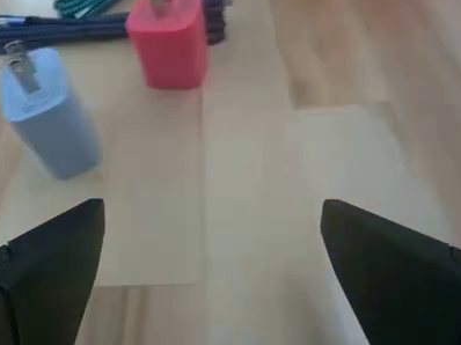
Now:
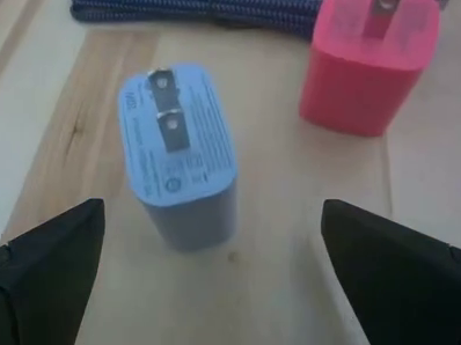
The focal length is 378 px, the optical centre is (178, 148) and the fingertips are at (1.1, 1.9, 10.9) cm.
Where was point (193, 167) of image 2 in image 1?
[42, 98]
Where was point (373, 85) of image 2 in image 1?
[170, 45]
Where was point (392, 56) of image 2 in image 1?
[172, 24]
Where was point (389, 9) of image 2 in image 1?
out of view
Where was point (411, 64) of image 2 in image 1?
[184, 25]
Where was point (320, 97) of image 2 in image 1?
[149, 65]
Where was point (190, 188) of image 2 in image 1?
[39, 107]
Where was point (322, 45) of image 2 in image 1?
[133, 26]
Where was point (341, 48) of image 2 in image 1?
[143, 25]
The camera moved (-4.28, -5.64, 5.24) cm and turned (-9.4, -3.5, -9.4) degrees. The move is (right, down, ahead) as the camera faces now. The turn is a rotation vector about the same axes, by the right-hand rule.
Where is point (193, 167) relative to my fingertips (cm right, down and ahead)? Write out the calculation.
Match in image 1: (42, 98)
Lens distortion: small
With the camera's turn undone = (42, 98) rotated by (9.4, 3.5, 9.4) degrees = (78, 14)
Parallax in y = 14 - 167 = -153 px
Pixels from centre = 14 - 148 = -134 px
Depth = (focal length * move down - pixels from centre * move ahead) / parallax = (378 * (-5.64) - (-134) * 5.24) / (-153) = (-2131.92 - (-702.16)) / (-153) = -1429.76 / (-153) = 9.3 cm
Right of the camera = (x - centre x) * depth / focal length = (193 - 178) * 9.3 / 378 = 0.4 cm
Down from the camera = (y - centre y) * depth / focal length = (167 - 148) * 9.3 / 378 = 0.5 cm
From the fingertips = (right, down, depth) - fingertips = (0.4, 0.5, 9.3) - (1.1, 1.9, 10.9) = (-0.7, -1.4, -1.6) cm
Would the fingertips close on that exact spot? no
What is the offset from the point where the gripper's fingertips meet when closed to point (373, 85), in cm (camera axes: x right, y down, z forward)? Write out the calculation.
Match in image 1: (170, 45)
Lens distortion: small
With the camera's turn undone = (170, 45) rotated by (9.4, 3.5, 9.4) degrees = (217, -23)
Parallax in x = 217 - 373 = -156 px
Pixels from centre = 217 - 178 = 39 px
Depth = (focal length * move right - pixels from centre * move ahead) / parallax = (378 * (-4.28) - 39 * 5.24) / (-156) = (-1617.84 - 204.36) / (-156) = -1822.2 / (-156) = 11.7 cm
Right of the camera = (x - centre x) * depth / focal length = (373 - 178) * 11.7 / 378 = 6.0 cm
Down from the camera = (y - centre y) * depth / focal length = (85 - 148) * 11.7 / 378 = -1.9 cm
From the fingertips = (right, down, depth) - fingertips = (6.0, -1.9, 11.7) - (1.1, 1.9, 10.9) = (4.9, -3.8, 0.8) cm
Would the fingertips close on that exact spot? no
